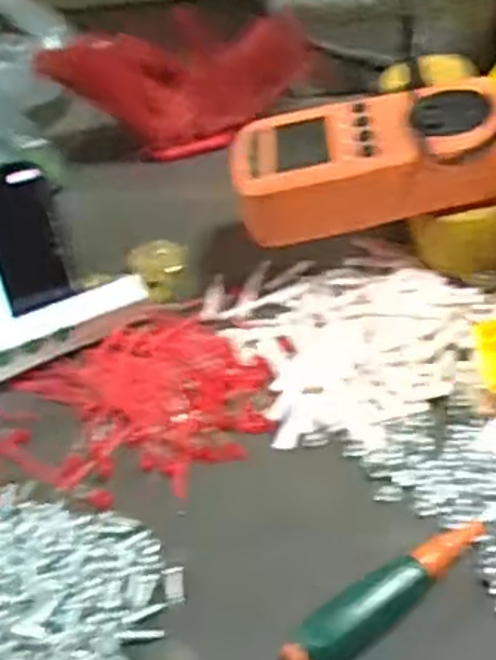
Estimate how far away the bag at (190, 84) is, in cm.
53.7
